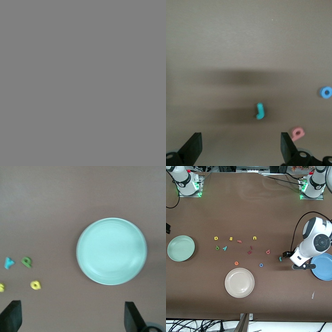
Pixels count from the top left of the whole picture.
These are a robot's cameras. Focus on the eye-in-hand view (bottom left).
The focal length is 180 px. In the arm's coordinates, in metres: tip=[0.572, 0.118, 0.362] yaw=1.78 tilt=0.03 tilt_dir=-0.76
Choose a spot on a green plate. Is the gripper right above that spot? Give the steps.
Green plate: at (111, 251)
Where the gripper would land: (84, 245)
Offset right in the image ≈ 0.082 m
Offset up in the image ≈ -0.019 m
Image right, in the arm's axes = (cos(yaw), sin(yaw)) = (cos(1.78), sin(1.78)) = (-0.208, 0.978)
Image up, in the arm's axes = (-sin(yaw), cos(yaw)) = (-0.978, -0.208)
Move = offset right × image right + offset up × image up = 0.082 × (-0.208, 0.978) + (-0.019) × (-0.978, -0.208) = (0.002, 0.084) m
Target = tip + move = (0.572, 0.118) + (0.002, 0.084) = (0.574, 0.202) m
Distance to move = √(0.002² + 0.084²) = 0.084 m
Lined up (within 0.02 m)? 0.084 ≥ 0.02, so no
